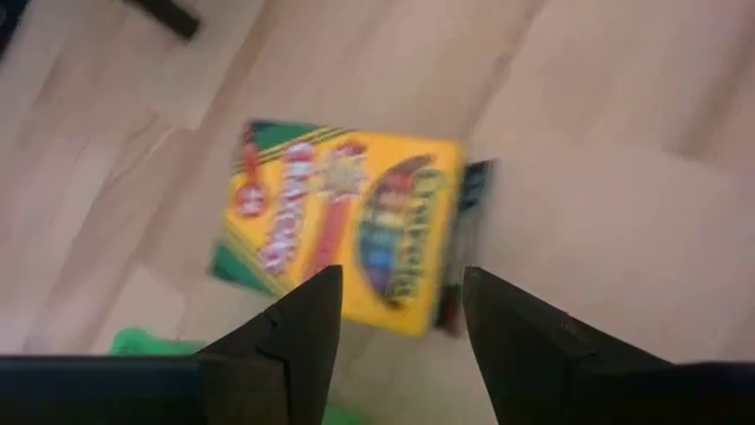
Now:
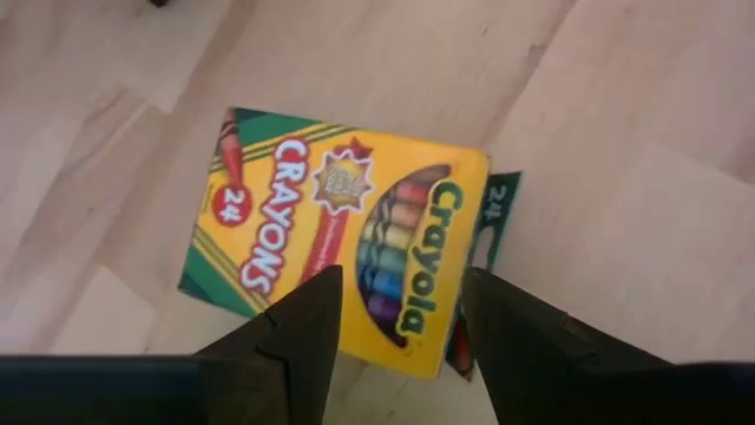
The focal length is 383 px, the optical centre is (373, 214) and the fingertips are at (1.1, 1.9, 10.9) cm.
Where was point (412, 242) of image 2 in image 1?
[401, 221]
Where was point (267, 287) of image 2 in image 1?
[284, 266]
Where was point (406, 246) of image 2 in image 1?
[396, 225]
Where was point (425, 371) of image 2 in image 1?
[414, 329]
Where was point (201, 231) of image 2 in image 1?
[227, 220]
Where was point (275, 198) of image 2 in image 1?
[288, 192]
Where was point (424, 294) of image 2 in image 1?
[414, 264]
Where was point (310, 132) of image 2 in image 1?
[316, 135]
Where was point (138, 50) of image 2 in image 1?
[166, 81]
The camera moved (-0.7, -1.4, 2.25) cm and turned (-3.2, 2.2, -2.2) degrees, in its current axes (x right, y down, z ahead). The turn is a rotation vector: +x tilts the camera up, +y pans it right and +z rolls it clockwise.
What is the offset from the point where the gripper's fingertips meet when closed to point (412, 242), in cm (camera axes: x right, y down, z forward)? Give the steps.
Same point in image 1: (401, 221)
Lens distortion: small
Without the rotation = (401, 221) rotated by (3.2, -2.2, 2.2) degrees = (386, 200)
Shift in y = 200 - 242 = -42 px
Pixels from centre = 200 - 214 = -14 px
Depth = (focal length * move down - pixels from centre * move ahead) / shift = (383 * (-1.4) - (-14) * 2.25) / (-42) = (-536.2 - (-31.5)) / (-42) = -504.7 / (-42) = 12.0 cm
Right of the camera = (x - centre x) * depth / focal length = (412 - 373) * 12.0 / 383 = 1.2 cm
Down from the camera = (y - centre y) * depth / focal length = (242 - 214) * 12.0 / 383 = 0.9 cm
Offset = (right, down, depth) - fingertips = (1.2, 0.9, 12.0) - (1.1, 1.9, 10.9) = (0.1, -1.0, 1.1) cm
Between the fingers? maybe
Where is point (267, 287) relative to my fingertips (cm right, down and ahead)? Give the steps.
Same point in image 1: (284, 266)
Lens distortion: small
Without the rotation = (284, 266) rotated by (3.2, -2.2, 2.2) degrees = (267, 241)
Shift in y = 241 - 287 = -46 px
Pixels from centre = 241 - 214 = 27 px
Depth = (focal length * move down - pixels from centre * move ahead) / shift = (383 * (-1.4) - 27 * 2.25) / (-46) = (-536.2 - 60.75) / (-46) = -596.95 / (-46) = 13.0 cm
Right of the camera = (x - centre x) * depth / focal length = (267 - 373) * 13.0 / 383 = -3.6 cm
Down from the camera = (y - centre y) * depth / focal length = (287 - 214) * 13.0 / 383 = 2.5 cm
Offset = (right, down, depth) - fingertips = (-3.6, 2.5, 13.0) - (1.1, 1.9, 10.9) = (-4.7, 0.6, 2.1) cm
Between the fingers? no
